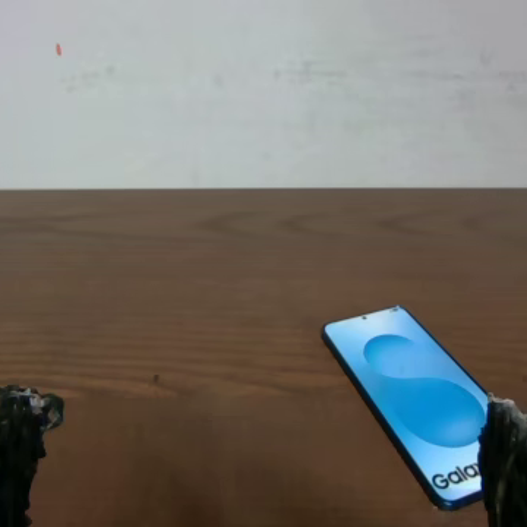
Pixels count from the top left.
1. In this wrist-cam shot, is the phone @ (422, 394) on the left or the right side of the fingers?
Right
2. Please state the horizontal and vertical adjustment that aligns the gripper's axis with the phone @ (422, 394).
10.1 cm right / 14.0 cm down
